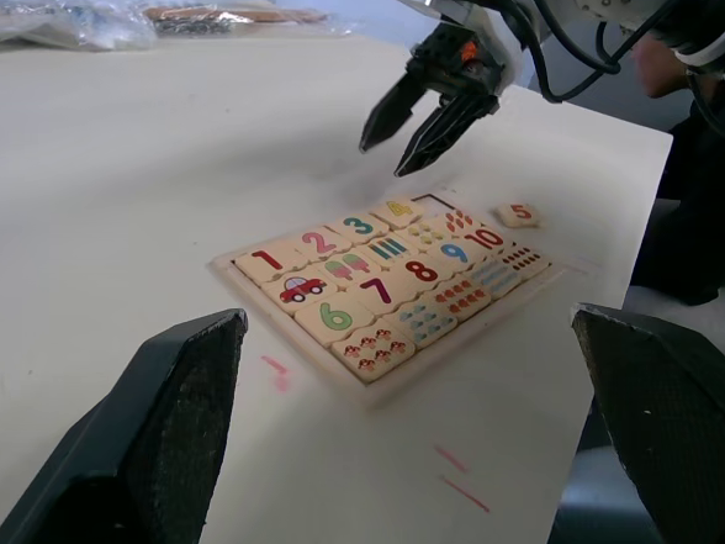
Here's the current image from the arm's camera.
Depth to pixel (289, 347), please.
Looks like 9.2 in.
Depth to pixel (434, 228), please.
Looks like 13.6 in.
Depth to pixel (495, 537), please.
Looks like 6.9 in.
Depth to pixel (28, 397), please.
Looks like 7.3 in.
